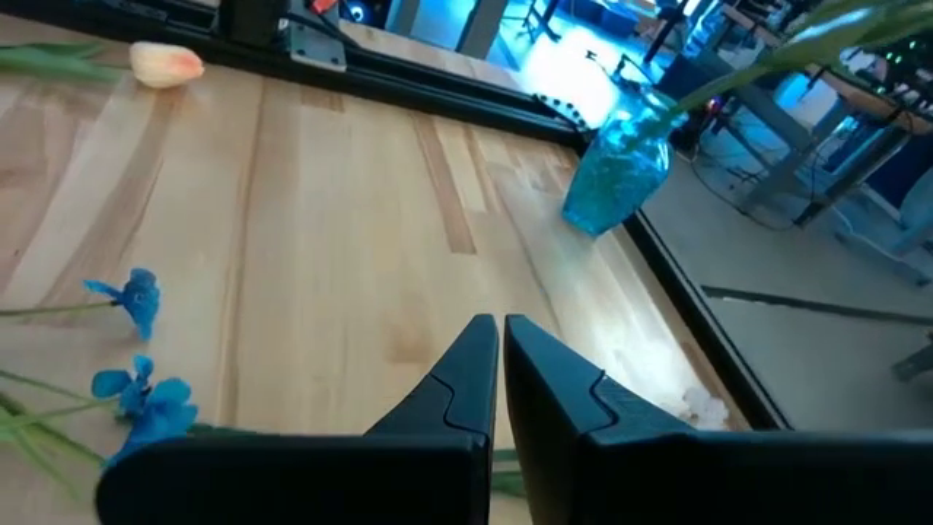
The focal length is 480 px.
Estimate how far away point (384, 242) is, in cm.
33.8
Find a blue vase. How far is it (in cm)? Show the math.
Location: (620, 174)
Opposite edges: (582, 229), (669, 100)
Size in pixels = √((669 − 582)² + (229 − 100)²) = 156 px
Real size ≈ 13.0 cm
Distance from the camera = focal length × real size / size in pixels = 480 × 13.0 / 156 = 40.0 cm
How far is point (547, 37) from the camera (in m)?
3.909
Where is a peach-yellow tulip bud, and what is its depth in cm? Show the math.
Location: (166, 64)
Opposite edges: (166, 44), (166, 86)
Size in pixels = 86 − 44 = 42 px
Real size ≈ 3.0 cm
Distance from the camera = focal length × real size / size in pixels = 480 × 3.0 / 42 = 34.3 cm
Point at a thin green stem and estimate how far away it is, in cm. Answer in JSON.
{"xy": [24, 312], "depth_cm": 21.6}
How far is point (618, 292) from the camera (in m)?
0.402
